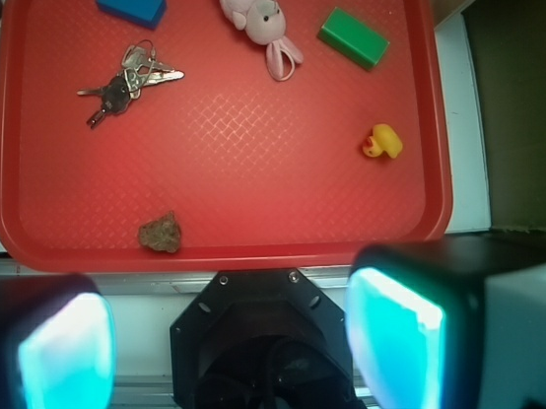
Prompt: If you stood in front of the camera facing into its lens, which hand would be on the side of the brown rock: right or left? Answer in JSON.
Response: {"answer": "right"}

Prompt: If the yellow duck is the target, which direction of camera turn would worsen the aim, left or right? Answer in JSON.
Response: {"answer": "left"}

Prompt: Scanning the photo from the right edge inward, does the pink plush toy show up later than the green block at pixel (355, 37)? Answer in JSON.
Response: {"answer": "yes"}

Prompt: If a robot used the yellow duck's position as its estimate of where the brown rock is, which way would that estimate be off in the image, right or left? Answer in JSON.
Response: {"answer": "right"}

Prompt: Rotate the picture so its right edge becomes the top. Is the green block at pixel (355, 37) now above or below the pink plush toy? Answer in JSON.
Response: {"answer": "above"}

